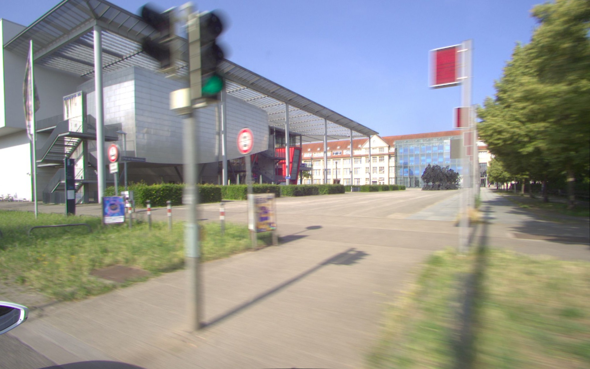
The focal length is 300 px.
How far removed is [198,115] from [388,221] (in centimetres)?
962

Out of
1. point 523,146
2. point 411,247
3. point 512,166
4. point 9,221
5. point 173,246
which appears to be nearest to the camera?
point 173,246

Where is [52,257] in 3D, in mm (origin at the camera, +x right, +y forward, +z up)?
(-4918, 6116, -1316)

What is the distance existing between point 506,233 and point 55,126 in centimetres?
4291

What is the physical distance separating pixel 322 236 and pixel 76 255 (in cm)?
575

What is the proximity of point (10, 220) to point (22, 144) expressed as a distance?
35.0 meters

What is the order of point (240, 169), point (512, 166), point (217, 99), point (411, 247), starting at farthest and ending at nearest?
1. point (240, 169)
2. point (512, 166)
3. point (411, 247)
4. point (217, 99)

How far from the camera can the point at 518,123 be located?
14314 mm

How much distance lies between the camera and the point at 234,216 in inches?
570

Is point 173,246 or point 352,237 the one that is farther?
point 352,237

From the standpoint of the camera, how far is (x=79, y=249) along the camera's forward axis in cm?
674

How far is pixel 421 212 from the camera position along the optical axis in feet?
48.9

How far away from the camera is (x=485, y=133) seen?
15340mm

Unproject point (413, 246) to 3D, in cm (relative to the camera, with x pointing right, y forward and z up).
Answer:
(276, 706, -126)

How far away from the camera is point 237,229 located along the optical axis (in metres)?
8.50

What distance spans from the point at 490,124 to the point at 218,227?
14.1m

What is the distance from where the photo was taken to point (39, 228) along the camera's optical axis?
32.1ft

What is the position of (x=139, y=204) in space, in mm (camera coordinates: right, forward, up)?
(-10767, 20830, -962)

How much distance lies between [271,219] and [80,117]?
31718mm

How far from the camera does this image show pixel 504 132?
14845 millimetres

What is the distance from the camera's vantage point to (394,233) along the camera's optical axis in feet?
29.0

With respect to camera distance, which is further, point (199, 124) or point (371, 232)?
point (371, 232)

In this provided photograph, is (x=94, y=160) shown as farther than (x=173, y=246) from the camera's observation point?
Yes
